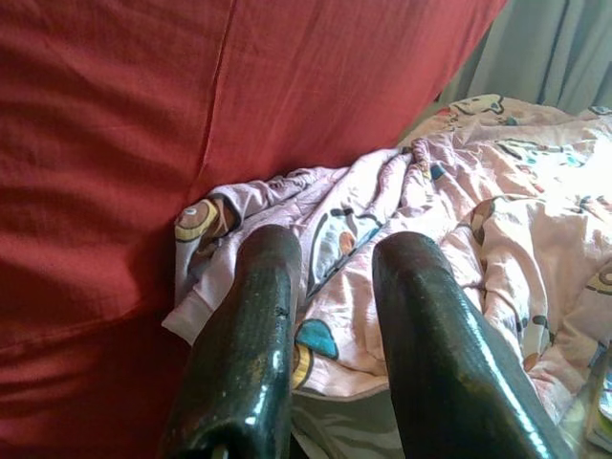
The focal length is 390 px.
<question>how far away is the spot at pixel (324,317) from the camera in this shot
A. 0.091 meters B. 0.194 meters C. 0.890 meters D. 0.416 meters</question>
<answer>D. 0.416 meters</answer>
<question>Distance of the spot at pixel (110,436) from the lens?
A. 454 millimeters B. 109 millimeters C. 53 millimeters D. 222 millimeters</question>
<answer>A. 454 millimeters</answer>
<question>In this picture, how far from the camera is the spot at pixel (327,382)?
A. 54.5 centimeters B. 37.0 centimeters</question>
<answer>B. 37.0 centimeters</answer>
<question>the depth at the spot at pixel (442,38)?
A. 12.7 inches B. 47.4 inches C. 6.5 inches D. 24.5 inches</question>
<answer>D. 24.5 inches</answer>
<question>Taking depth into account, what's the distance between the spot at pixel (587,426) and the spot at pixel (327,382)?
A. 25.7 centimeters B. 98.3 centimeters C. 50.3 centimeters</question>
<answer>A. 25.7 centimeters</answer>
